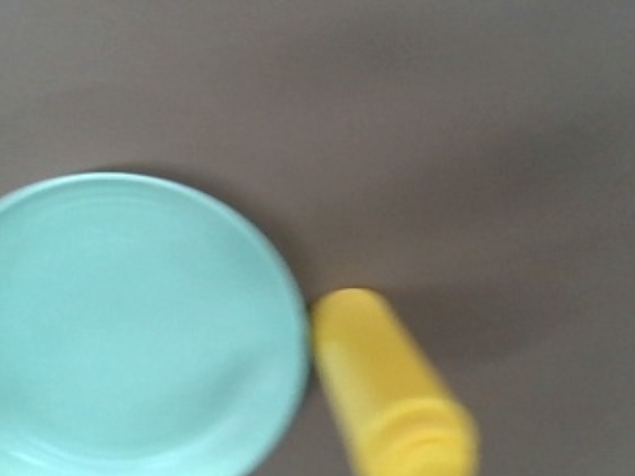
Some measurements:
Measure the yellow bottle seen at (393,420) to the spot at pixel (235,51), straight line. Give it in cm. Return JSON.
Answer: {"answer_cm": 20.0}
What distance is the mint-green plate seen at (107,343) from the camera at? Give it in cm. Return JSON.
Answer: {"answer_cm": 40.8}
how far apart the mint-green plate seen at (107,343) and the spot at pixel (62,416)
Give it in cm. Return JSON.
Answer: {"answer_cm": 5.1}
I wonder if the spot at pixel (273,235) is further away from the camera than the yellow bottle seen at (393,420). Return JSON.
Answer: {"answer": true}
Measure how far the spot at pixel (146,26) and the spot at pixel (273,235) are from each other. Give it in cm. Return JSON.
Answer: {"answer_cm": 12.6}
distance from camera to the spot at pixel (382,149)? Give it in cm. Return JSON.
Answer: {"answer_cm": 40.6}
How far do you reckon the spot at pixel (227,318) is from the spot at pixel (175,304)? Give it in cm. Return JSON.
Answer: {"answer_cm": 2.9}
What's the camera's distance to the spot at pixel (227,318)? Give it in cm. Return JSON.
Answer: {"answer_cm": 41.3}
